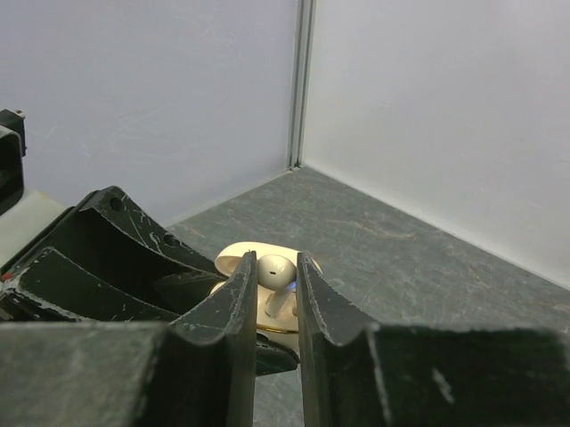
Comparing how far pixel (100, 209) and pixel (205, 149) are from the camera, the nearer is pixel (100, 209).
The depth of pixel (369, 307) is five hundred thirty-nine millimetres.
In this image, the depth of pixel (194, 200) is roughly seven hundred ninety-six millimetres.
Pixel (262, 173) is at a depth of nine hundred twenty-five millimetres.
From the viewpoint of this photo, pixel (398, 138) is seven hundred forty-eight millimetres away.
